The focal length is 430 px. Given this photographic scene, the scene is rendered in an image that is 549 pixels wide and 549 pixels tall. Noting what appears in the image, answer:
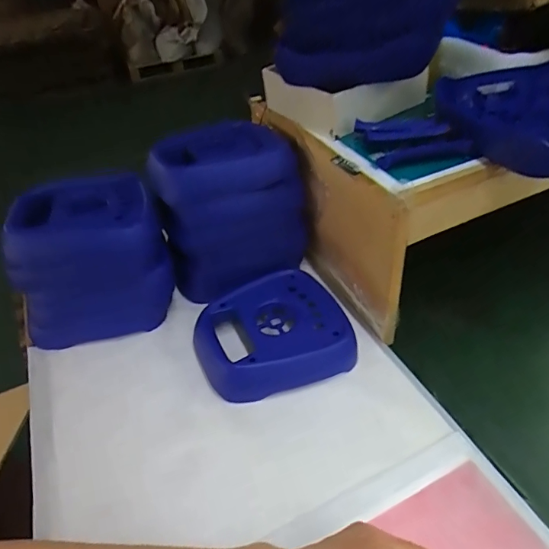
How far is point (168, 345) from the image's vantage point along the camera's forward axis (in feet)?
1.71

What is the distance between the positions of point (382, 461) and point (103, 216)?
1.294 ft

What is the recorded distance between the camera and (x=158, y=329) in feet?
1.81

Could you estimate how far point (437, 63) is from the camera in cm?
57.7

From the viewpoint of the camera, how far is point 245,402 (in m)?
0.47

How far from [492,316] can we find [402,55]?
1.079 feet

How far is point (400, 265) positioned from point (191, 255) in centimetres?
27.2

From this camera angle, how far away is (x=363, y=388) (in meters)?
0.47

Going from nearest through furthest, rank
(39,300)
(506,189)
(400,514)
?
(400,514) → (506,189) → (39,300)

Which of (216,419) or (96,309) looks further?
(96,309)

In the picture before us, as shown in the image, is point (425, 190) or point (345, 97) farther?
point (345, 97)

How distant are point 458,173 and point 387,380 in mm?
228

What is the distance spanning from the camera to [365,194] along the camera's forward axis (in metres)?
0.44

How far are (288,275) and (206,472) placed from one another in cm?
25.1

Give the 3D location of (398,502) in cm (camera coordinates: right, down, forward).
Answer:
(11.0, 20.3, 38.5)

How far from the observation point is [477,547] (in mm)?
351

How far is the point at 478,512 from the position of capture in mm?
371

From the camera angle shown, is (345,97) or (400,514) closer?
(400,514)

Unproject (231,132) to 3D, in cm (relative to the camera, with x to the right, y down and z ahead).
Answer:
(-5.5, -18.3, 55.6)

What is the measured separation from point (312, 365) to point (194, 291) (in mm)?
221

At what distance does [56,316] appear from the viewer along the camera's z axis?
0.54 m

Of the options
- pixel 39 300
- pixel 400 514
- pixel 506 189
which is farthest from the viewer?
pixel 39 300

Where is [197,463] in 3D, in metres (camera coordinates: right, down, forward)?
(-0.078, 0.192, 0.437)
